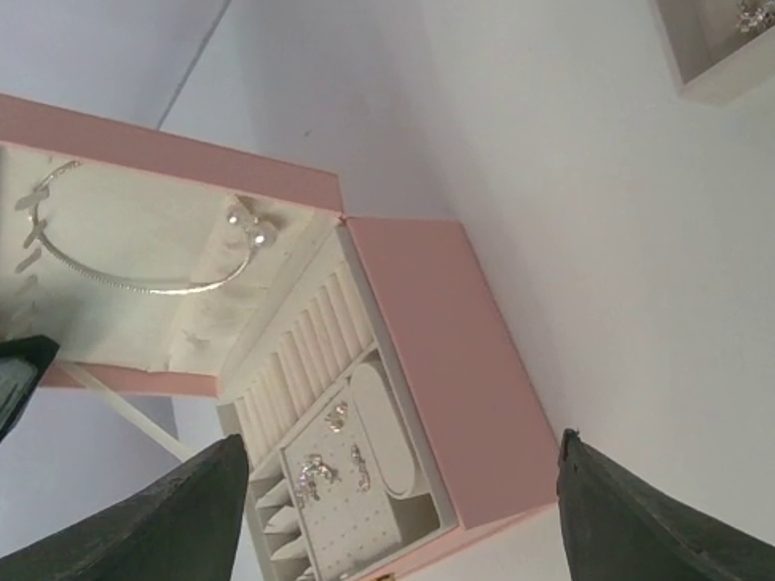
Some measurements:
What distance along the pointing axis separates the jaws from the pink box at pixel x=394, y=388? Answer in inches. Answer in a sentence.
The gripper's remaining advance to be level with the pink box at pixel x=394, y=388 is 4.6 in.
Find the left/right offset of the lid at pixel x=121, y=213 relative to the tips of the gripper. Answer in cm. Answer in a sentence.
Laterally, the lid at pixel x=121, y=213 lies away from the gripper tips by 14.8 cm left.
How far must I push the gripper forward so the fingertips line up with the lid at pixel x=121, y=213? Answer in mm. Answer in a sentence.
The approach depth from the fingertips to the lid at pixel x=121, y=213 is about 210 mm.
